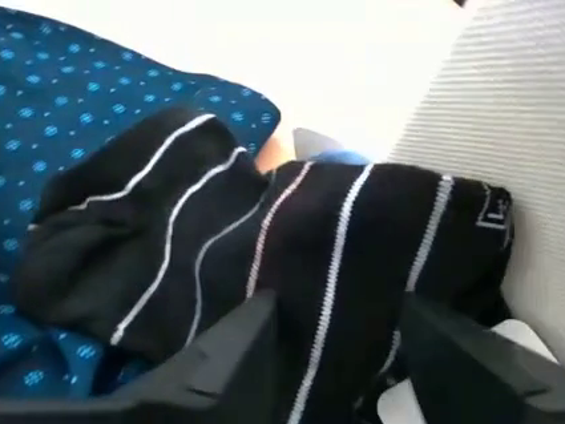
Query: Where is the striped black garment near (x=170, y=231) relative to the dotted navy garment near (x=11, y=92) in the image, left or right? Format: JSON
Result: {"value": "right"}
Query: Which vertical direction in the image is the striped black garment near (x=170, y=231) from the dotted navy garment near (x=11, y=92)? Answer up or down. Format: JSON
Result: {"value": "down"}
